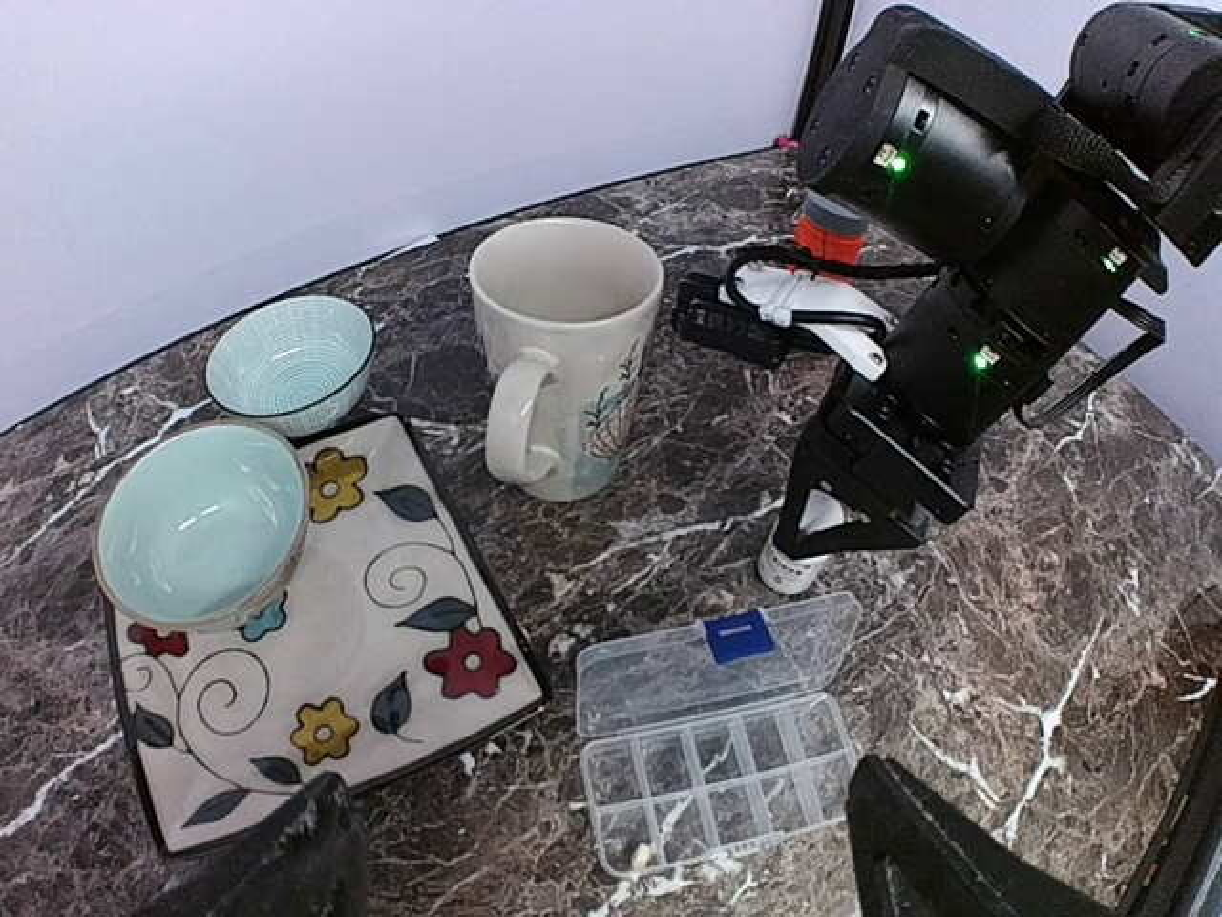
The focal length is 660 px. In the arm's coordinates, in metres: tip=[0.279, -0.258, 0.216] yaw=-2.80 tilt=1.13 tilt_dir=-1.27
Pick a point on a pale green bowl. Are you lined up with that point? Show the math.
Pale green bowl: pixel (203, 526)
Where the gripper would land if it went straight down: (570, 888)
Gap right in the image ≈ -0.201 m
Gap up in the image ≈ 0.155 m
Image right, in the arm's axes = (cos(yaw), sin(yaw)) = (cos(-2.80), sin(-2.80)) = (-0.942, -0.335)
Image up, in the arm's axes = (-sin(yaw), cos(yaw)) = (0.335, -0.942)
Move = gap right × image right + gap up × image up = -0.201 × (-0.942, -0.335) + 0.155 × (0.335, -0.942) = (0.241, -0.079) m
New position = tip + move = (0.279, -0.258) + (0.241, -0.079) = (0.520, -0.337) m
Distance to move = √(0.241² + (-0.079)²) = 0.254 m
Lined up (within 0.02 m)? 0.254 ≥ 0.02, so no
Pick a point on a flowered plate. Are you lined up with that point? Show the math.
Flowered plate: pixel (382, 633)
Where the gripper would land if it went straight down: (570, 888)
Gap right in the image ≈ -0.096 m
Gap up in the image ≈ 0.119 m
Image right, in the arm's axes = (cos(yaw), sin(yaw)) = (cos(-2.80), sin(-2.80)) = (-0.942, -0.335)
Image up, in the arm's axes = (-sin(yaw), cos(yaw)) = (0.335, -0.942)
Move = gap right × image right + gap up × image up = -0.096 × (-0.942, -0.335) + 0.119 × (0.335, -0.942) = (0.130, -0.080) m
New position = tip + move = (0.279, -0.258) + (0.130, -0.080) = (0.409, -0.338) m
Distance to move = √(0.130² + (-0.080)²) = 0.153 m
Lined up (within 0.02 m)? 0.153 ≥ 0.02, so no
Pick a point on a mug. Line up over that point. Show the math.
Mug: pixel (569, 352)
Where the gripper would land if it went straight down: (570, 888)
Gap right in the image ≈ -0.008 m
Gap up in the image ≈ 0.199 m
Image right, in the arm's axes = (cos(yaw), sin(yaw)) = (cos(-2.80), sin(-2.80)) = (-0.942, -0.335)
Image up, in the arm's axes = (-sin(yaw), cos(yaw)) = (0.335, -0.942)
Move = gap right × image right + gap up × image up = -0.008 × (-0.942, -0.335) + 0.199 × (0.335, -0.942) = (0.074, -0.185) m
New position = tip + move = (0.279, -0.258) + (0.074, -0.185) = (0.353, -0.443) m
Distance to move = √(0.074² + (-0.185)²) = 0.199 m
Lined up already (within 0.02 m)? 0.199 ≥ 0.02, so no
